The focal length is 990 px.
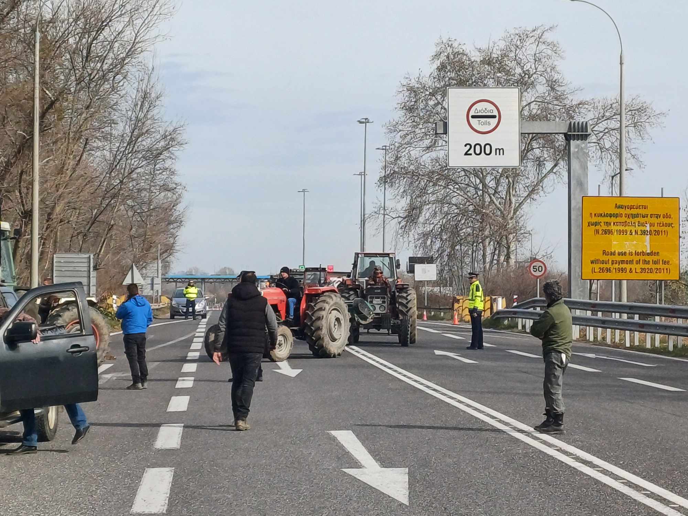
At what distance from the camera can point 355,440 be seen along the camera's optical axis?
9.45 meters

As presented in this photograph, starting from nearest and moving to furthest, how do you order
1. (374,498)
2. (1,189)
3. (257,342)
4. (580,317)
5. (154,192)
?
(374,498) < (257,342) < (580,317) < (1,189) < (154,192)

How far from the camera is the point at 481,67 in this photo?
51312 millimetres

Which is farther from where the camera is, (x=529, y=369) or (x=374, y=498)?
(x=529, y=369)

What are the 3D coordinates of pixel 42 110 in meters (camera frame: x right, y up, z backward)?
(-10.52, 5.12, -34.38)

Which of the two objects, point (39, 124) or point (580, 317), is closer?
point (580, 317)

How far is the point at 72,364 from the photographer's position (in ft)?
28.8

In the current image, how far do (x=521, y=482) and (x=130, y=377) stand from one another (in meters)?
10.4

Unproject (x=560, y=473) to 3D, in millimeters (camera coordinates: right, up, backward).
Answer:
(1704, -1701, -7777)

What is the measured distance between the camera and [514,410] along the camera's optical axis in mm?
11812

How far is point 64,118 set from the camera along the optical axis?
3591cm

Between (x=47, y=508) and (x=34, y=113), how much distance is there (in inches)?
974

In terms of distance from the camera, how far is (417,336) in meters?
29.5

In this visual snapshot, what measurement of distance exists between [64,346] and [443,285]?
149 feet

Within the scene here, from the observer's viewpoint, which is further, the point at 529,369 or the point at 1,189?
the point at 1,189

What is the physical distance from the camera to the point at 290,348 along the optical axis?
63.9 ft

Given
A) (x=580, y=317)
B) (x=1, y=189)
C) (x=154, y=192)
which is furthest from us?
(x=154, y=192)

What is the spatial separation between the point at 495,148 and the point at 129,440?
20932 millimetres

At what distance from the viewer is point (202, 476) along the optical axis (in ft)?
25.5

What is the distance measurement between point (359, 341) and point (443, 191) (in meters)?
24.4

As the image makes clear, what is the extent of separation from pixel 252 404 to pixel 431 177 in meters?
38.0

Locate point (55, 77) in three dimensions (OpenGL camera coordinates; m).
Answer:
(-10.29, 6.45, -35.25)

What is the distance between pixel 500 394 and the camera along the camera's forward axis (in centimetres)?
1355
